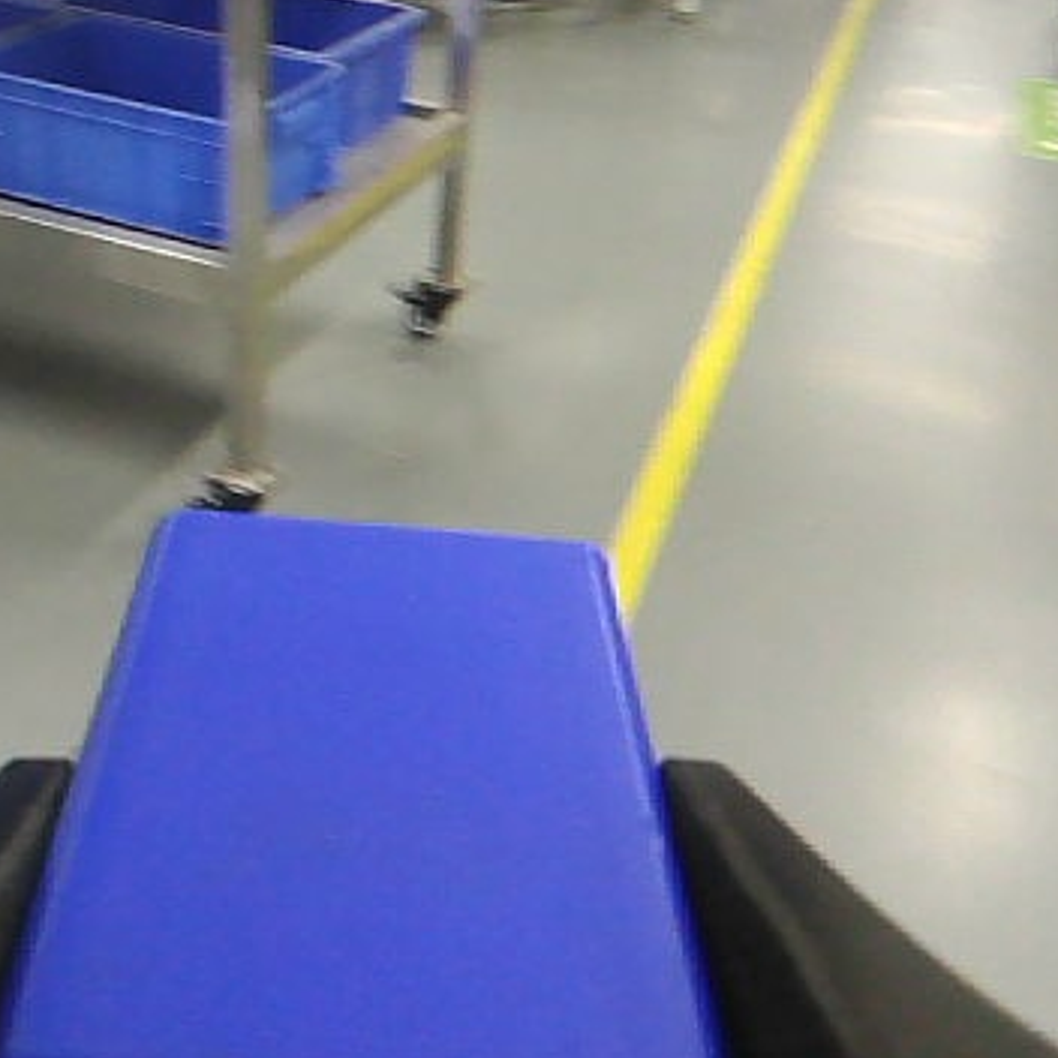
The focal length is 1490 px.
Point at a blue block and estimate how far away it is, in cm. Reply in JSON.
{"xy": [356, 999], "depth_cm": 9.4}
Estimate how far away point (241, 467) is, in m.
1.919
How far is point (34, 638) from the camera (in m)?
1.767
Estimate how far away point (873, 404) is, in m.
2.458
